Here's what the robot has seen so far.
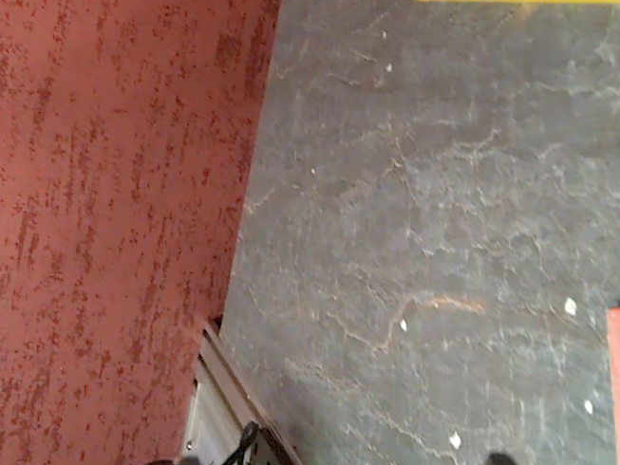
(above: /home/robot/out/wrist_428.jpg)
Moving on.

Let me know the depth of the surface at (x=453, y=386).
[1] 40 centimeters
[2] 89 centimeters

1

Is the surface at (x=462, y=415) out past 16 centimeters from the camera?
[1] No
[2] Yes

2

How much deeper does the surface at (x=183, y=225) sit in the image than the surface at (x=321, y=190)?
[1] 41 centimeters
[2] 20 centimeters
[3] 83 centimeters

2

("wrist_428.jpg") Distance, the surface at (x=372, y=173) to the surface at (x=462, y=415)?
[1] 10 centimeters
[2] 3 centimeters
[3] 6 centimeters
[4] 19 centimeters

4

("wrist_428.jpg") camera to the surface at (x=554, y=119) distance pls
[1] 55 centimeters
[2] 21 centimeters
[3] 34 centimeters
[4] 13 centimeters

3

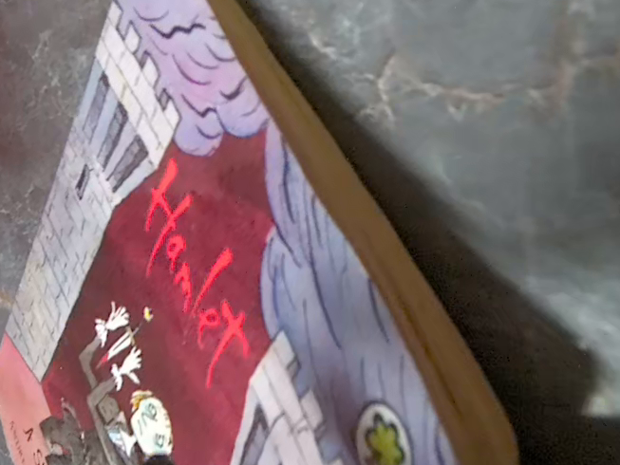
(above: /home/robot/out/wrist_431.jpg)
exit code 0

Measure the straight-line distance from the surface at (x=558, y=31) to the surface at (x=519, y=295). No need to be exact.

4 centimeters

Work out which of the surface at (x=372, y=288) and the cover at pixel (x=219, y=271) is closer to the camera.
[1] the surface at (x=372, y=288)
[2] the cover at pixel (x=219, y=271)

1

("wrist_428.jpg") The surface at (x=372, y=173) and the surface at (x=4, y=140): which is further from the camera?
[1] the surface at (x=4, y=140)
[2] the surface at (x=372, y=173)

1

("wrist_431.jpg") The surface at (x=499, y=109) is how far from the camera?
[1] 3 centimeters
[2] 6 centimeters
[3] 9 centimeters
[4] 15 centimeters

3

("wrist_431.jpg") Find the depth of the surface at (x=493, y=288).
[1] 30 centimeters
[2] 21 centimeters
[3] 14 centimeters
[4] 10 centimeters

4

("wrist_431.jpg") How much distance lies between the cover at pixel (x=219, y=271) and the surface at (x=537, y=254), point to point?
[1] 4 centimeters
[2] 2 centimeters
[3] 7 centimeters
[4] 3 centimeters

3

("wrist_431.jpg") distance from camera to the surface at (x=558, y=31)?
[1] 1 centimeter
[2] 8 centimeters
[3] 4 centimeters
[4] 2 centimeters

2

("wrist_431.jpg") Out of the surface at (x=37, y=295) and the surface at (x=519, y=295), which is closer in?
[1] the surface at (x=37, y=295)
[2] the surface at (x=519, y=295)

2

